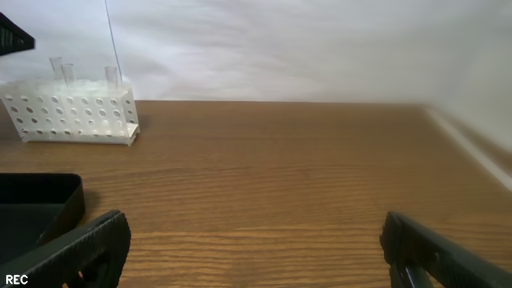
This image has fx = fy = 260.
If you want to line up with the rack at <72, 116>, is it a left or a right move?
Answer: left
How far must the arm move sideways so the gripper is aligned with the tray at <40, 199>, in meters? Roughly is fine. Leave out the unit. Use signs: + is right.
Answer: -0.27
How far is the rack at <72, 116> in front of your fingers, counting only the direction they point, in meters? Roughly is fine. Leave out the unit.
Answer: 0.31
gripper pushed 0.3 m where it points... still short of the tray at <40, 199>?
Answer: No
